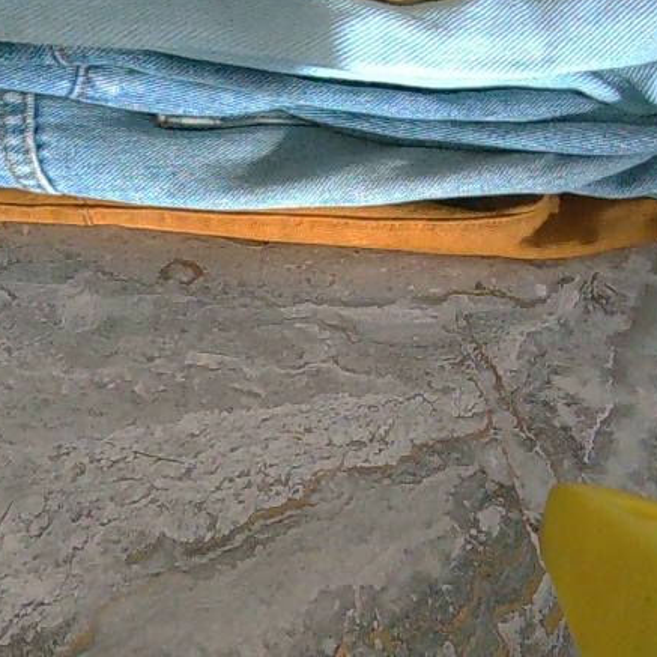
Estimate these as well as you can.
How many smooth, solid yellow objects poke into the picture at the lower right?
There is one.
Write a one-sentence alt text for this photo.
Folded denim and a mustard-coloured garment lie stacked on a grey, stone-patterned surface, with part of a yellow object at the corner.
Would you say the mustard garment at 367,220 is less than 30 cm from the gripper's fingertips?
yes
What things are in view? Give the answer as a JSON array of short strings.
["folded light blue denim", "folded orange-mustard fabric", "grey stone-patterned surface", "smooth yellow object at the lower right edge"]
